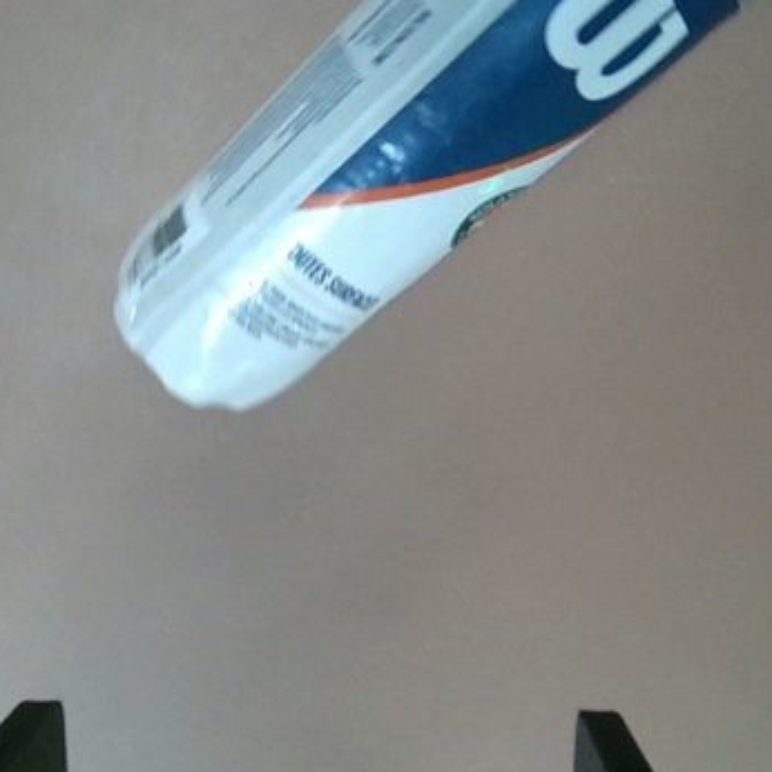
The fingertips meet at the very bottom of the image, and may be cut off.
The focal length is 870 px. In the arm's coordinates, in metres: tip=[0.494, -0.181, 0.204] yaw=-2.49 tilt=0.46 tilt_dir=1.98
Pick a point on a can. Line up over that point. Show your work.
Can: at (538, 10)
Spot straight below the gripper: (409, 319)
Gap right in the image ≈ 0.038 m
Gap up in the image ≈ 0.117 m
Image right, in the arm's axes = (cos(yaw), sin(yaw)) = (cos(-2.49), sin(-2.49)) = (-0.795, -0.606)
Image up, in the arm's axes = (-sin(yaw), cos(yaw)) = (0.606, -0.795)
Move = gap right × image right + gap up × image up = 0.038 × (-0.795, -0.606) + 0.117 × (0.606, -0.795) = (0.041, -0.116) m
Goal = tip + move = (0.494, -0.181) + (0.041, -0.116) = (0.535, -0.297) m
Length of the move = √(0.041² + (-0.116)²) = 0.123 m
Lined up to begin with (within 0.02 m)? 0.123 ≥ 0.02, so no
